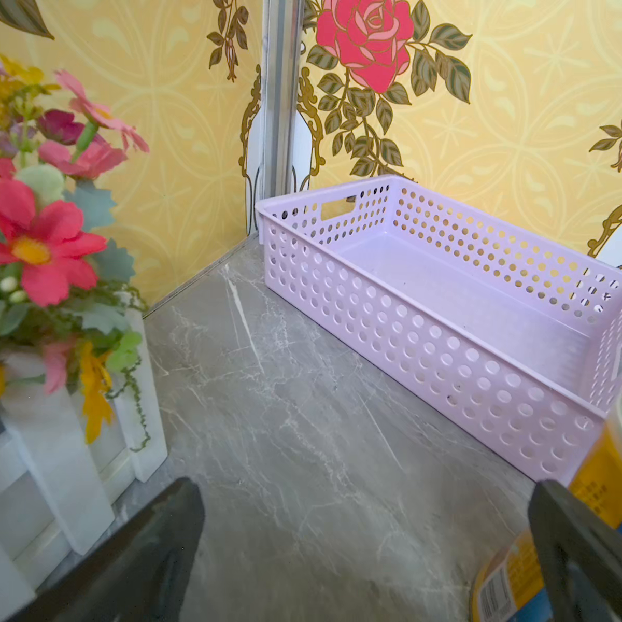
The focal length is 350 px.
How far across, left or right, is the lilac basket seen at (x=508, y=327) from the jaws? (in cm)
Right: 17.1 centimetres
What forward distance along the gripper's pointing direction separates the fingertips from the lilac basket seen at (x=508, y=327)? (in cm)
28.3 centimetres
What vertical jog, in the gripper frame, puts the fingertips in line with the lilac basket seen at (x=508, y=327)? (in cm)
Down: 11.8 centimetres
